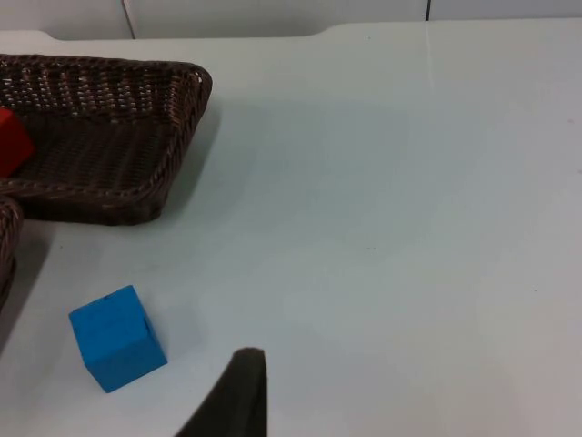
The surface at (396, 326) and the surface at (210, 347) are 14.6 cm apart.
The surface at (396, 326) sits 43.4 cm from the camera.
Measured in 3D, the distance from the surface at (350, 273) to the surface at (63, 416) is 24.6 cm.
